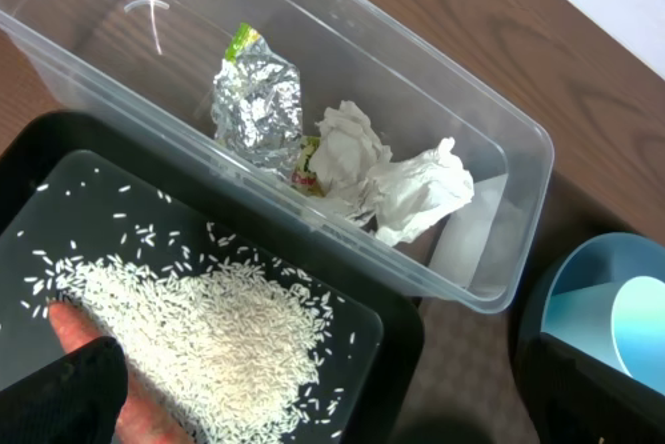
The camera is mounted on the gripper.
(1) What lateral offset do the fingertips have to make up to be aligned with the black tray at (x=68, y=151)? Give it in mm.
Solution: 156 mm left
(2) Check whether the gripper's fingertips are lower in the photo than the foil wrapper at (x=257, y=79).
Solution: yes
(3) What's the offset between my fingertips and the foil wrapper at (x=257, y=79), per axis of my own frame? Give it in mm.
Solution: 40 mm left, 21 mm up and 221 mm forward
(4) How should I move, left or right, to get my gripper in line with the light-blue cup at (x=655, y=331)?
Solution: right
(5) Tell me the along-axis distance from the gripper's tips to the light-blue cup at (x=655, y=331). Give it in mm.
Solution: 165 mm
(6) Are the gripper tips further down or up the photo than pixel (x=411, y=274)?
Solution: down
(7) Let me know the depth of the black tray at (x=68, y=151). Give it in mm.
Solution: 269 mm
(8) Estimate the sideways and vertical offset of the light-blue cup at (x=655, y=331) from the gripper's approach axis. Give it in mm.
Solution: 240 mm right and 143 mm down
